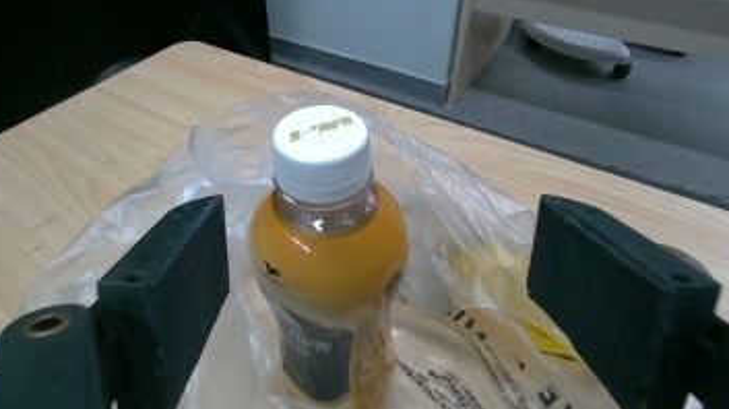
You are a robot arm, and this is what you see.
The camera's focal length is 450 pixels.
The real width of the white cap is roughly 2.7 centimetres.
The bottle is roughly 5.2 centimetres across.
